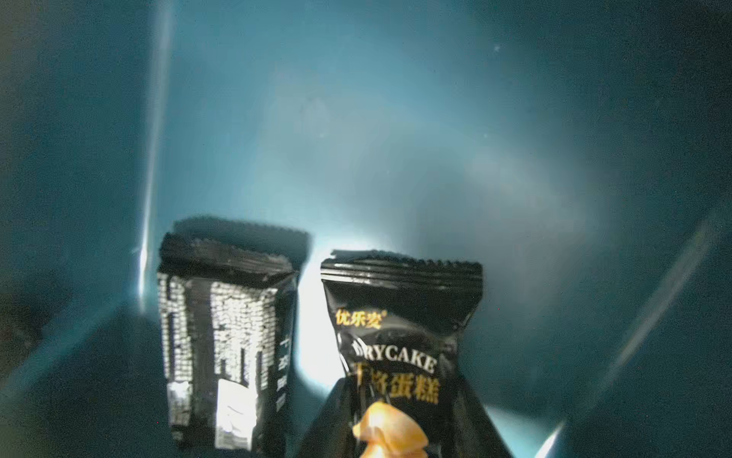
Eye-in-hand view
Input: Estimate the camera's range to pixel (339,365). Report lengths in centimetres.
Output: Roughly 10.9 cm from the viewpoint.
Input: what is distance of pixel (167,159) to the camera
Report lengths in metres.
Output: Looks like 0.093 m.
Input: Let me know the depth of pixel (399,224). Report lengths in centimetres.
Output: It's 9.1 cm away.
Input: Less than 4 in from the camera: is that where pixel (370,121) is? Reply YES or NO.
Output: YES.
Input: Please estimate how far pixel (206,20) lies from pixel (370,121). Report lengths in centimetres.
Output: Best guess: 6.0 cm.
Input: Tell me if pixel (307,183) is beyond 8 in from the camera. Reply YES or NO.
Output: NO.
